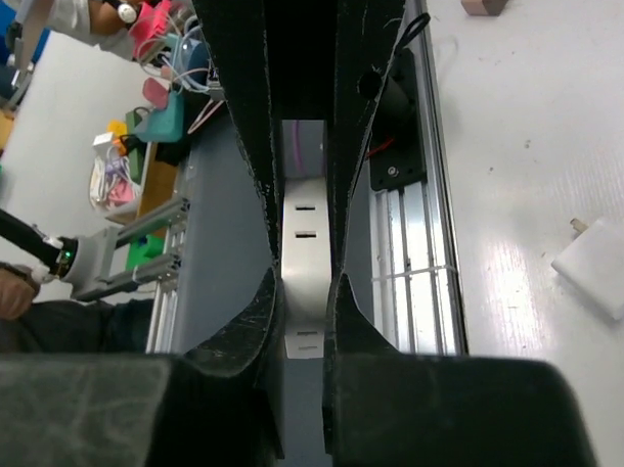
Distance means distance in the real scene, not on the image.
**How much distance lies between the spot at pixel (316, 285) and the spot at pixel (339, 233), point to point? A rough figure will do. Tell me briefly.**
Roughly 31 millimeters.

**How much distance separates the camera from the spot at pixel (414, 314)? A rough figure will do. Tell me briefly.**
Close to 412 millimeters.

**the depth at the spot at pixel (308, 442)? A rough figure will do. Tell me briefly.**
66 millimeters from the camera.

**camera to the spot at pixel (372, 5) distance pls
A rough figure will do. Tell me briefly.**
Somewhere near 114 millimeters.

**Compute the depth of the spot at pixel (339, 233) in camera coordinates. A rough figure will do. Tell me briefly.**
Looks like 157 millimeters.

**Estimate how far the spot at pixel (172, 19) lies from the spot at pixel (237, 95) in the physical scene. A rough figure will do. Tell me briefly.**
Somewhere around 1257 millimeters.

